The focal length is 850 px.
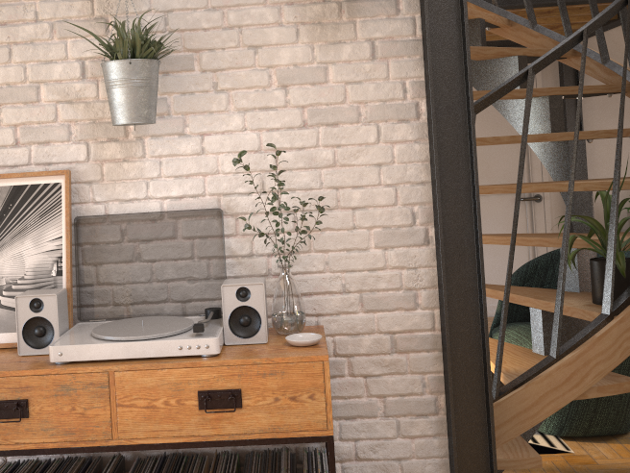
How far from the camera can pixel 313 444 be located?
2995mm

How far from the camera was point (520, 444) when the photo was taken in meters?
3.29

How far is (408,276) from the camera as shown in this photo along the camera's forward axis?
9.67ft

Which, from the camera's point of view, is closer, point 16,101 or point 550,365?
point 16,101

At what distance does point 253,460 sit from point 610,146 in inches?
227

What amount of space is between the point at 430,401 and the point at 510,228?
4948 mm

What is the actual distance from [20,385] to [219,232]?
0.81 metres

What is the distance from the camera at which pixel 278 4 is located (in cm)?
285

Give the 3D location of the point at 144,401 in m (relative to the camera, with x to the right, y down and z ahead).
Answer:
(-0.50, 0.48, 2.50)

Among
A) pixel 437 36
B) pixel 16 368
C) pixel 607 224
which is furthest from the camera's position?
pixel 607 224

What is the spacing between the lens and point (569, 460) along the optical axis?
4.30m

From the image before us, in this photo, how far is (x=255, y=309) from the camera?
2.67 metres

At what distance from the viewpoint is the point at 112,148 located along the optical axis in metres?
2.88

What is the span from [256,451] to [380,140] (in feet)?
3.74

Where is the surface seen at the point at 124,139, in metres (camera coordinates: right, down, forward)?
(-0.66, -0.33, 2.88)

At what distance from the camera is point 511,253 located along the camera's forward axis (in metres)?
3.12

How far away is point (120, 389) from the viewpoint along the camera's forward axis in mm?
2494

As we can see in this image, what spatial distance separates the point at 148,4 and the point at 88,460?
1.55 meters

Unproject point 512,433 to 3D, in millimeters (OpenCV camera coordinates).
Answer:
(683, 678, 3121)

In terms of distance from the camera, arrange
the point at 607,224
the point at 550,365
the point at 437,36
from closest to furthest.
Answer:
the point at 437,36 < the point at 550,365 < the point at 607,224

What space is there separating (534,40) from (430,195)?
7.94ft

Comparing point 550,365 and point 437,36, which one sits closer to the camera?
point 437,36
